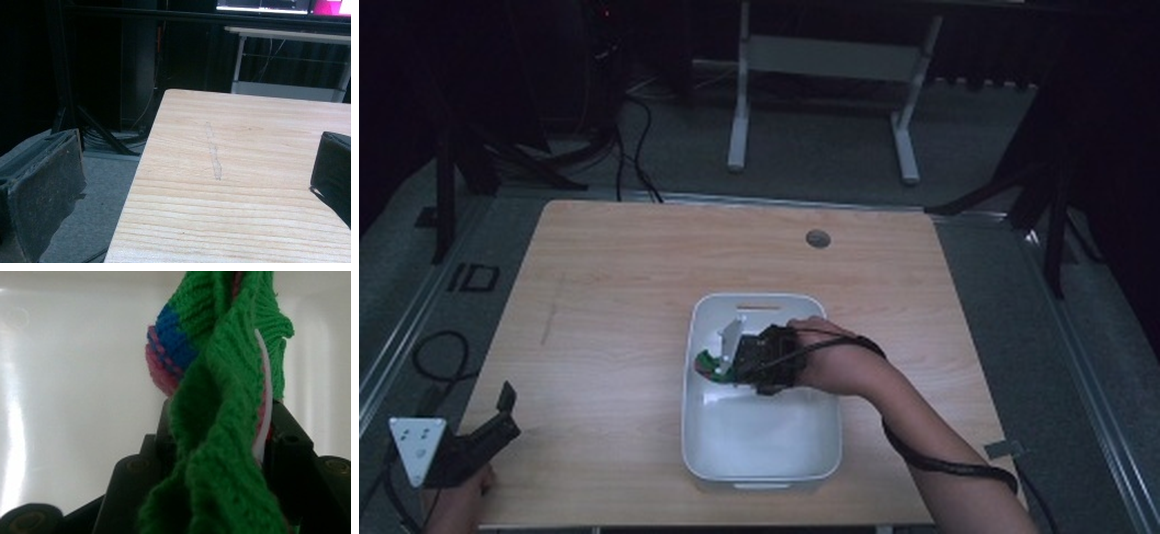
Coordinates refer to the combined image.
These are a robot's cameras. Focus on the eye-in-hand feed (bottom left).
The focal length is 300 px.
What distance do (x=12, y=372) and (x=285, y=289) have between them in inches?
6.98

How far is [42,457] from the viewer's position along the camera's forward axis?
17.5 cm

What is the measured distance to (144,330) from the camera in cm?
18.4

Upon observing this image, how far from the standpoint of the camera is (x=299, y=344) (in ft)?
0.68

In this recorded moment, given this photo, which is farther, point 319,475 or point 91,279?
point 91,279

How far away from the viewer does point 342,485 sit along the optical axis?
0.06m

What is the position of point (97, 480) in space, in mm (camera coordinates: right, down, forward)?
(-47, 47, 182)

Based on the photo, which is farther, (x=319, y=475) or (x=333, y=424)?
(x=333, y=424)

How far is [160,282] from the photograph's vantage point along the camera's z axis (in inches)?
7.13

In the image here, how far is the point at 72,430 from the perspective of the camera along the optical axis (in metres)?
0.18

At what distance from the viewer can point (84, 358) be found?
0.18 meters

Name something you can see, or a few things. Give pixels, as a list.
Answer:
- green knitted cloth [223, 420]

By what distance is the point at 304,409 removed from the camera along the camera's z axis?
0.21 metres

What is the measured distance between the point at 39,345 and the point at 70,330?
19 mm

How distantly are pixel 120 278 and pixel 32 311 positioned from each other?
53 millimetres

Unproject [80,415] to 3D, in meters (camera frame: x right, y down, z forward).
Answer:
(-0.055, 0.007, 0.178)

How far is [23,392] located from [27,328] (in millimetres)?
36

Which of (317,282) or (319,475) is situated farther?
(317,282)
